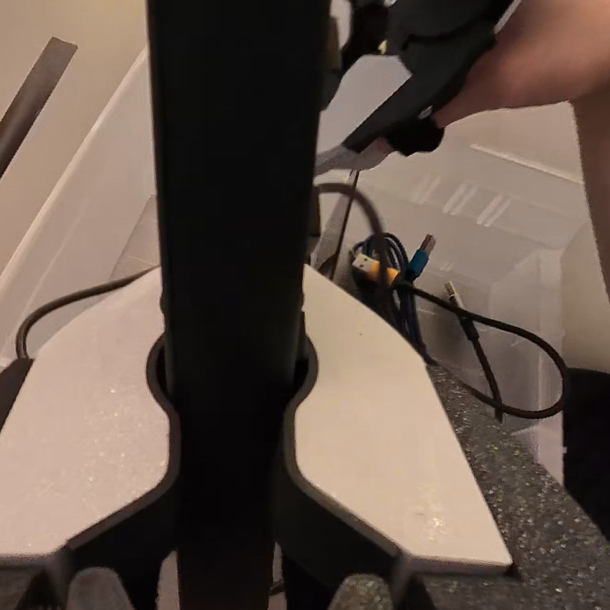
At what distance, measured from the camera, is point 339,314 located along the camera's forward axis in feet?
0.36

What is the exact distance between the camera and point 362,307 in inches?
4.41

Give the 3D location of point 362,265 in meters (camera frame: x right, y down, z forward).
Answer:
(0.035, -0.027, 0.356)

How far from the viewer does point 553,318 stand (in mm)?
340

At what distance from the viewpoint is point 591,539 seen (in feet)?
0.23

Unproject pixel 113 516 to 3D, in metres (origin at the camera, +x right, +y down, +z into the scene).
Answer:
(-0.025, 0.027, 0.064)

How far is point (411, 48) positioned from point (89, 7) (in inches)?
14.19

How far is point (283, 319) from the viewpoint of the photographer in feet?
0.26

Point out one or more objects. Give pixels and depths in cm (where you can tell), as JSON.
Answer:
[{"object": "clear bin", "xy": [505, 196]}, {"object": "long black hub", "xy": [230, 24], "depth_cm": 5.6}]

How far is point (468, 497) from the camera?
0.07 m

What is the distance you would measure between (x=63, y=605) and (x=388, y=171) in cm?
33.4

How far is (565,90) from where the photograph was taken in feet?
0.85

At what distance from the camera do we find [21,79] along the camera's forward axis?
38.7 centimetres
